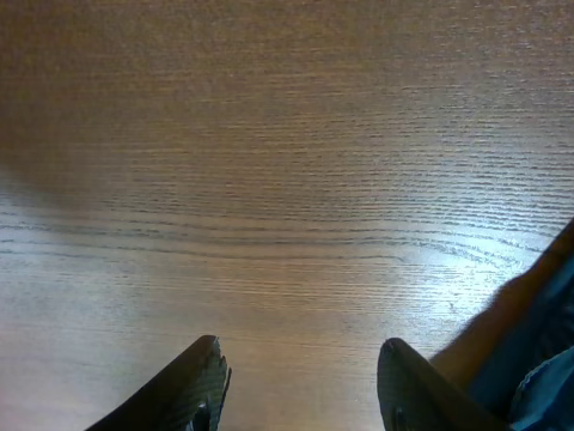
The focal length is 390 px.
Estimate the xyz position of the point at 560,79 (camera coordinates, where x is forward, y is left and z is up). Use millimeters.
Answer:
(162, -118, 58)

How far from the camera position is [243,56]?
0.580ft

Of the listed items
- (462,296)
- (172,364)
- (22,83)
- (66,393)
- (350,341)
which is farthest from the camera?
(66,393)

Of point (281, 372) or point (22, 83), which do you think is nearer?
point (22, 83)

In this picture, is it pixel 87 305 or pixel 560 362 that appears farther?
pixel 87 305

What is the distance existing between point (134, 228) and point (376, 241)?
0.143 m

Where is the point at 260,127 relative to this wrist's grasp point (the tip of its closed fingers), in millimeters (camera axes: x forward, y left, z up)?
(98, 16, 78)

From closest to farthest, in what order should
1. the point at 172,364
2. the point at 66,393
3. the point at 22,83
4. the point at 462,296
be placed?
the point at 172,364 < the point at 22,83 < the point at 462,296 < the point at 66,393

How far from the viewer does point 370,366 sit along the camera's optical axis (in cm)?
26.9

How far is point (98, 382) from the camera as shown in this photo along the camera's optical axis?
0.325m

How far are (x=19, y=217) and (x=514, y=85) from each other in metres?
0.284

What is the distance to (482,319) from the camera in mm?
233

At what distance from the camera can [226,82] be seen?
0.184 metres

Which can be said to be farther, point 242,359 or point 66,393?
point 66,393

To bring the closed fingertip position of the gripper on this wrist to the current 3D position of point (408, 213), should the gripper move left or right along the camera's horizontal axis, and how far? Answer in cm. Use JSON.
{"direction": "right", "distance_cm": 6.2}

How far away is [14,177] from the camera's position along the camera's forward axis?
0.230 metres

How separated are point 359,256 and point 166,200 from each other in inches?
4.51

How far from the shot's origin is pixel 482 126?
17.6 centimetres

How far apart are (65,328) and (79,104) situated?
18.0 cm

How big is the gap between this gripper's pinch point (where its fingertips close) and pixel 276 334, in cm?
17.7

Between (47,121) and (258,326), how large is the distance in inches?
6.85

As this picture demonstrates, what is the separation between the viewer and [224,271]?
243mm

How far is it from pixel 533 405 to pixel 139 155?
0.257 meters

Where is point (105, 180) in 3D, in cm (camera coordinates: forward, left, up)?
(22.1, 10.2, 2.0)

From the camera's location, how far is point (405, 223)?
0.208 metres

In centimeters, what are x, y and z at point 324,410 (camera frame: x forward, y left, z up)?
(30.2, -3.0, -15.2)

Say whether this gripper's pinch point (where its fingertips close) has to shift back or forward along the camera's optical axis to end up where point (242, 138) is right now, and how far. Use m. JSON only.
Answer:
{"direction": "forward", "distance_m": 0.102}
